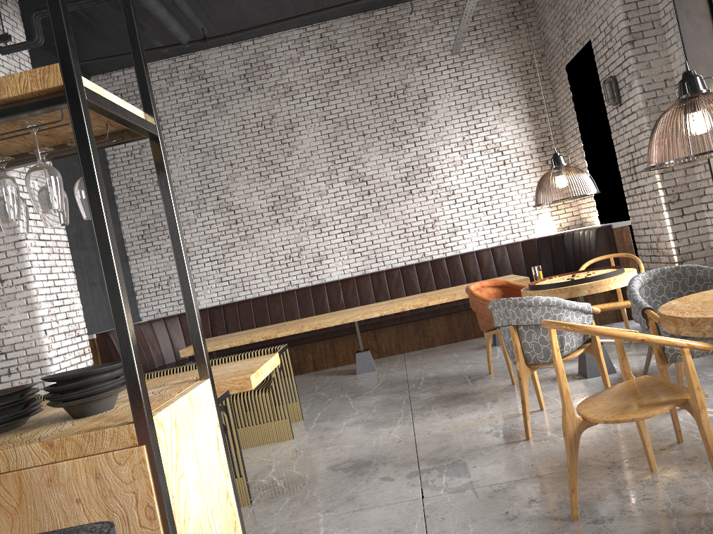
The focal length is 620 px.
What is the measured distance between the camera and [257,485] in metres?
4.26

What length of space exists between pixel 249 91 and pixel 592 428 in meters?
7.32

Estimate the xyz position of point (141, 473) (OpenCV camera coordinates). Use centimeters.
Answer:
(-57, 55, 168)

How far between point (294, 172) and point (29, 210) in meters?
4.08

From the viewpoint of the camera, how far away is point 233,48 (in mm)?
9460

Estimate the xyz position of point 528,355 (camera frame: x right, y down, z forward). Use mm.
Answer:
(1101, 569, 4020)

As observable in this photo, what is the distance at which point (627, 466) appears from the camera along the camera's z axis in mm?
3280

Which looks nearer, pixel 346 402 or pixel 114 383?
pixel 114 383

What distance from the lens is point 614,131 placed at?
6.36 meters

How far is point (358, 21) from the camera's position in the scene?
9338mm

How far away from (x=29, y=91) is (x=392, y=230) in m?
7.83

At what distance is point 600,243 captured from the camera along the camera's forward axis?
733cm

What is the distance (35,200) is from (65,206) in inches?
12.9

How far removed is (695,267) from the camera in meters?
3.78

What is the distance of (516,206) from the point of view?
9.27 m

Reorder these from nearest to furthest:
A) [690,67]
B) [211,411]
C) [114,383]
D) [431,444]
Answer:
[114,383]
[211,411]
[431,444]
[690,67]

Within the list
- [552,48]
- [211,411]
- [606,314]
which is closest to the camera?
[211,411]

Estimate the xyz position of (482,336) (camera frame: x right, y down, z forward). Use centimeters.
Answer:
(168, 93, 836)

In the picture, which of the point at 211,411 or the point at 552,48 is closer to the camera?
the point at 211,411

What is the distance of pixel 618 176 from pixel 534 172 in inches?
48.4

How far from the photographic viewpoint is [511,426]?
434 centimetres

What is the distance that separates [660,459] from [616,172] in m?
5.97

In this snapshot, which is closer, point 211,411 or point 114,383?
point 114,383
